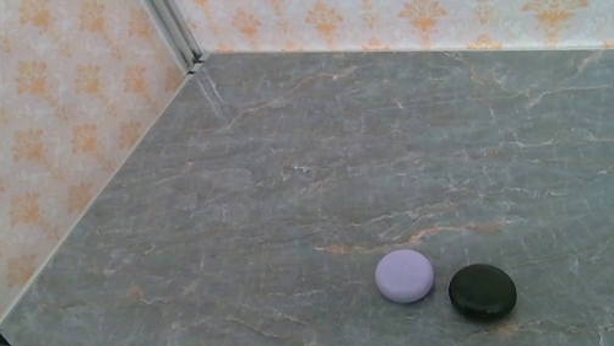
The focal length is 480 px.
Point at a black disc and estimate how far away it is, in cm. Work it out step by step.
Position in the image: (483, 292)
Edges: (482, 264), (482, 319)
Size in pixels = 319 - 264 = 55 px
Actual size: about 4.6 cm
Distance from the camera = focal length * actual size / size in pixels = 480 * 4.6 / 55 = 40.1 cm
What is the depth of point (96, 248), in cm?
63.6
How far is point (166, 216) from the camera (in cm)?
61.8
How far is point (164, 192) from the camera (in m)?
0.652
